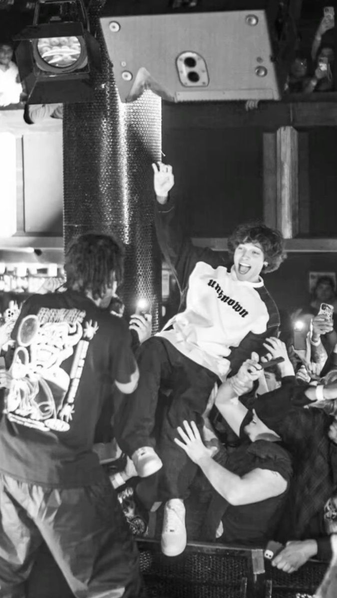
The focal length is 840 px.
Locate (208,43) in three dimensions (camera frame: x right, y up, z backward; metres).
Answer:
(0.18, 1.13, -3.72)

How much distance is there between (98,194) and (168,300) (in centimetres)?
125

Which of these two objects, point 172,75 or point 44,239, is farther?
point 44,239

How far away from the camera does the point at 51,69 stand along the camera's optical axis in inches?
163

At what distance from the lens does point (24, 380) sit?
3551 mm

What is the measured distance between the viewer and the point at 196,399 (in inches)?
171

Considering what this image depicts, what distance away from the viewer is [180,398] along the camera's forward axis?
4328mm

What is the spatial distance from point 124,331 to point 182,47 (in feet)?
4.26

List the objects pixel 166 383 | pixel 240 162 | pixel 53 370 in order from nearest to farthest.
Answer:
pixel 53 370 → pixel 166 383 → pixel 240 162

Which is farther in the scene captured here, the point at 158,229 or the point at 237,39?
the point at 158,229

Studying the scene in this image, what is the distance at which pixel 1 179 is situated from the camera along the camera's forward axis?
5.97 meters

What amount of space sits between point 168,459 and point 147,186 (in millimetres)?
1453

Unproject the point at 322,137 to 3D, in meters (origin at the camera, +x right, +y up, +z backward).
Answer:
(0.97, 1.02, -5.30)

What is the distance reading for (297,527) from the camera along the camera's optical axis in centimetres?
400

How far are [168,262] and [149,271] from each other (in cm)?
19

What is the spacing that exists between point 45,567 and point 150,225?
1858mm

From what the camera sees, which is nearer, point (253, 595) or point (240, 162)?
point (253, 595)

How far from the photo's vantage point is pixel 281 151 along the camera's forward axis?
5168mm

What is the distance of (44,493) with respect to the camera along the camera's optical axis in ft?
11.4

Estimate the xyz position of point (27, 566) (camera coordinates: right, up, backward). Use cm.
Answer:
(-60, -115, -360)

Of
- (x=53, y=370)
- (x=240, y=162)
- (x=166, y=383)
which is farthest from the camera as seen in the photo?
(x=240, y=162)

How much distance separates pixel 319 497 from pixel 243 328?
35.3 inches

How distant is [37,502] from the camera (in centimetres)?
346
